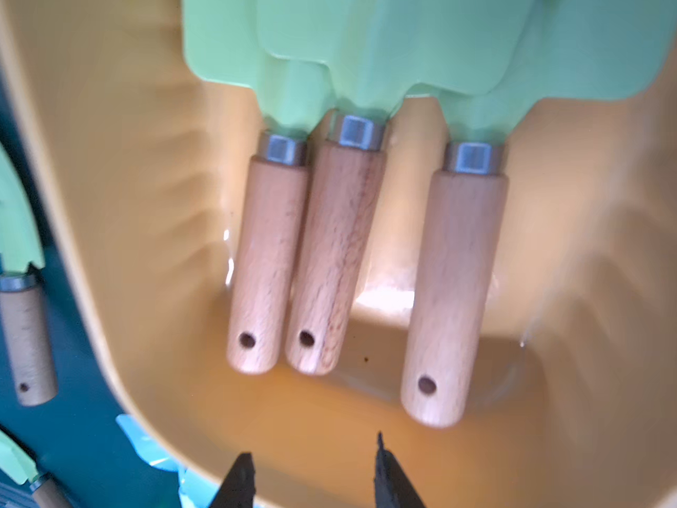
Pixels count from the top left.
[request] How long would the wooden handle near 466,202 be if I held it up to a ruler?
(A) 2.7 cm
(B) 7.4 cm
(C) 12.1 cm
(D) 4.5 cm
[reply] B
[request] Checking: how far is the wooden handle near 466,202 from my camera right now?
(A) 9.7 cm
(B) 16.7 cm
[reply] A
